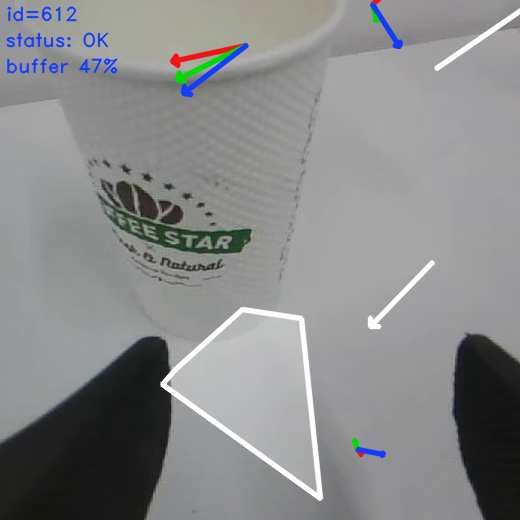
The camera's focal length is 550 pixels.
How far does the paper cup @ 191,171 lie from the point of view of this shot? 5.5 inches
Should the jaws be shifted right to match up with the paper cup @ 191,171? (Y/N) N
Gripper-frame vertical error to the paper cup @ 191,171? up by 1.4 inches
